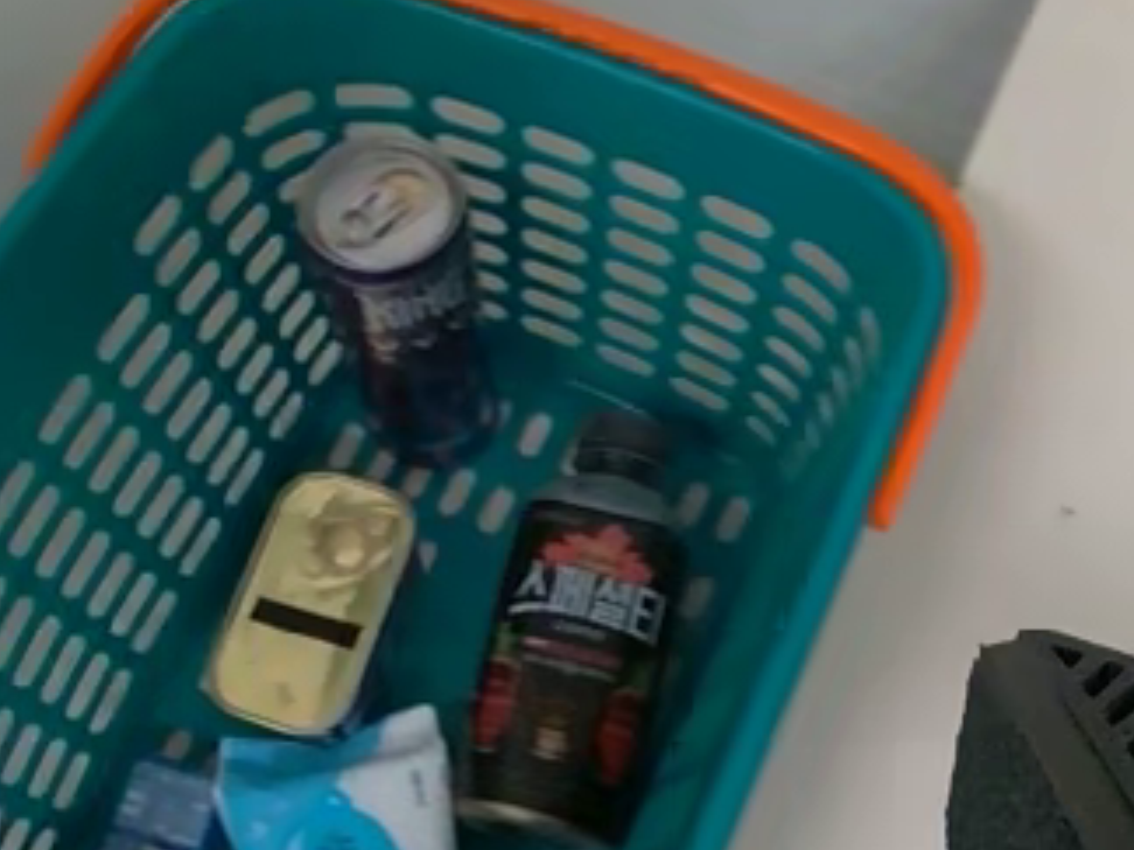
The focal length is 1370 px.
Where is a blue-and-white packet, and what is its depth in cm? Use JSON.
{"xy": [337, 827], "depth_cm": 47.5}
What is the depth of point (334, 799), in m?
0.481
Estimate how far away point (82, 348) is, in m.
0.431
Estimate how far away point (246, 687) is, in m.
0.499
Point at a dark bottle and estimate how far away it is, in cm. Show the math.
Position in the image: (596, 571)
Opposite edges: (499, 605), (666, 642)
Span in the image = sqrt((666 - 499)^2 + (642 - 605)^2) = 171 px
True span ≈ 6.1 cm
Distance = focal length * true span / span in the image = 1370 * 6.1 / 171 = 48.9 cm
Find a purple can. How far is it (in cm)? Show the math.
Position in the image: (386, 197)
Opposite edges: (335, 310), (473, 291)
Span in the image = sqrt((473 - 335)^2 + (310 - 291)^2) = 139 px
True span ≈ 4.7 cm
Distance = focal length * true span / span in the image = 1370 * 4.7 / 139 = 46.3 cm
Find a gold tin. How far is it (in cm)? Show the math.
Position in the image: (330, 557)
Opposite edges: (268, 724), (359, 482)
Span in the image = sqrt((359 - 268)^2 + (724 - 482)^2) = 259 px
True span ≈ 9.8 cm
Distance = focal length * true span / span in the image = 1370 * 9.8 / 259 = 51.8 cm
